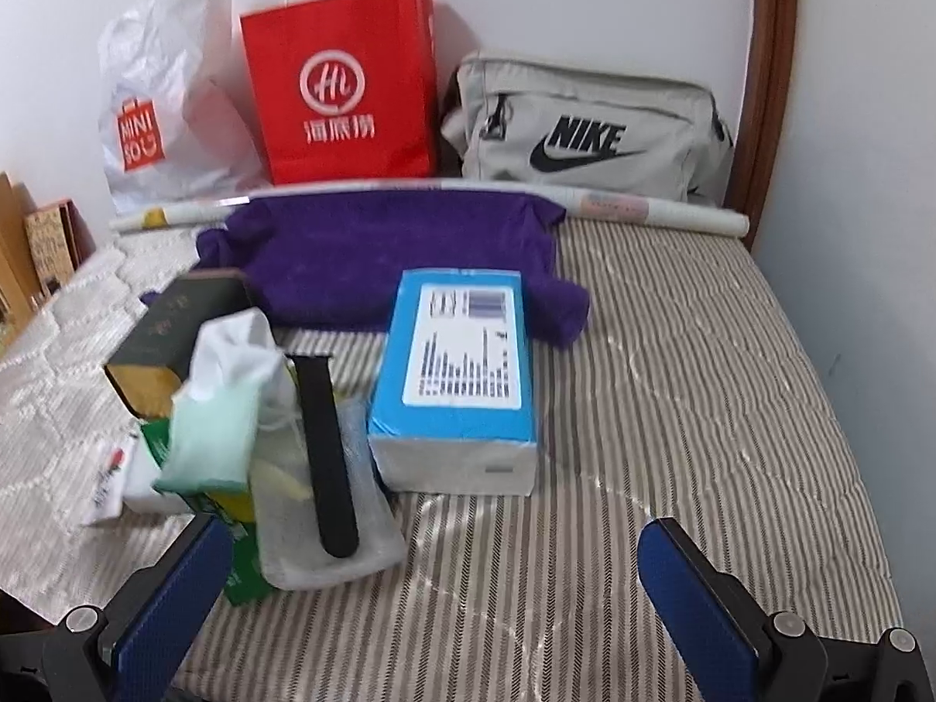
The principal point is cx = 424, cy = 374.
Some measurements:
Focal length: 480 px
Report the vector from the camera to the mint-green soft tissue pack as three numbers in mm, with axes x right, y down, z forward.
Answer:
(-119, 21, 242)
